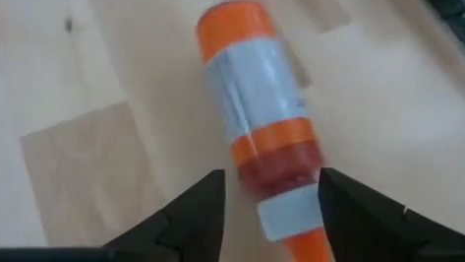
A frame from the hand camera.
Suppose the image is mirrored so that its left and right trade places. Is the orange nozzle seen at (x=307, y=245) then on the left or right side?

left

If a banner gradually covered the image from the bottom up, which of the bottle seen at (x=271, y=138) or the orange nozzle would be hidden first?

the orange nozzle

Reading the picture upward from its lower edge, which comes last, the orange nozzle or the bottle seen at (x=271, y=138)?

the bottle

